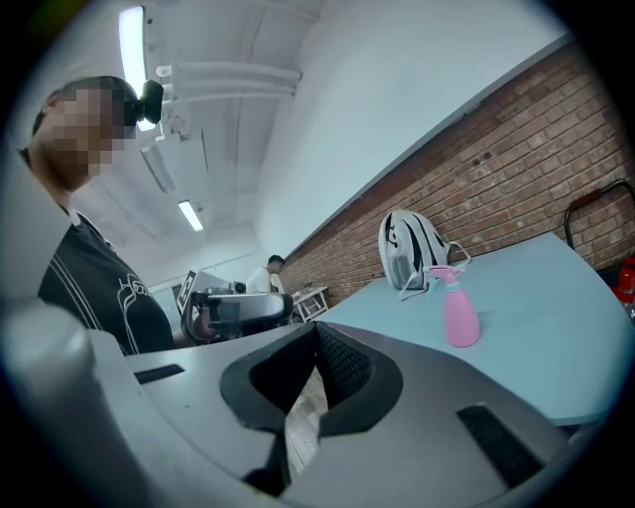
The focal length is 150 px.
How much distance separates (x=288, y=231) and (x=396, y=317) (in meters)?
1.942

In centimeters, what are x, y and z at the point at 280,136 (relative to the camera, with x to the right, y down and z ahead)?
(-48.2, -145.1, 159.6)

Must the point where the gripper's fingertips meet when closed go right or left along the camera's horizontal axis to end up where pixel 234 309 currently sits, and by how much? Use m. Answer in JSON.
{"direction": "left", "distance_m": 0.088}

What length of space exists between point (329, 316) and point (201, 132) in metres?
2.488

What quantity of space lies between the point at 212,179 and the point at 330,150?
2267 millimetres

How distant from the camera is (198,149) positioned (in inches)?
54.01

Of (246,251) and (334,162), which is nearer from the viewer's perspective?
(334,162)

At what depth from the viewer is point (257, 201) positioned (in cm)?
322.0

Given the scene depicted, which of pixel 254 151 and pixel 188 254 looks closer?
pixel 254 151

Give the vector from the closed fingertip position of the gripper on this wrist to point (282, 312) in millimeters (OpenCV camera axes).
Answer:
(-30, 9, 39)

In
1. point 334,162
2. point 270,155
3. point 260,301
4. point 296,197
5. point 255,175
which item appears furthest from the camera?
point 255,175

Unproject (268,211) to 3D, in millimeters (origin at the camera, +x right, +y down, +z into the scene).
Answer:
(-956, -751, 2738)

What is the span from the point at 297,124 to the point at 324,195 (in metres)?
0.859

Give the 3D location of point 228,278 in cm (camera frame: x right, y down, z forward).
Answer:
(-237.3, 72.1, 359.5)

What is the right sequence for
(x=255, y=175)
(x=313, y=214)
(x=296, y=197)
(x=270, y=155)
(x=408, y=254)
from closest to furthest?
(x=408, y=254), (x=313, y=214), (x=296, y=197), (x=270, y=155), (x=255, y=175)

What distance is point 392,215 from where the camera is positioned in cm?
73.2

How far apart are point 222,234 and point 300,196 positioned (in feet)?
10.762

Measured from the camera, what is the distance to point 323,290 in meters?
2.037

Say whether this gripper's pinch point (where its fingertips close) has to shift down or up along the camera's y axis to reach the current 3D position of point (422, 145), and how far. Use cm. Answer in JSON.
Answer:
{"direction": "up", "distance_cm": 62.8}

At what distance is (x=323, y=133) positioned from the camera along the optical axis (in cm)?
104.5

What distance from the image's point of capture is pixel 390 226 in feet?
2.352

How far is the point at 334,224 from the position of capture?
59.60 inches

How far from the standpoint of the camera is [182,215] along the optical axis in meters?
2.695

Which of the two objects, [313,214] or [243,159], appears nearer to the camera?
[313,214]

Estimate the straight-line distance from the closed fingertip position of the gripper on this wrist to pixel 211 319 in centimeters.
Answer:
14.8

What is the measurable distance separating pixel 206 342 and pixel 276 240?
2771 millimetres

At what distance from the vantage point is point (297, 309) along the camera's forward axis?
1.802 m
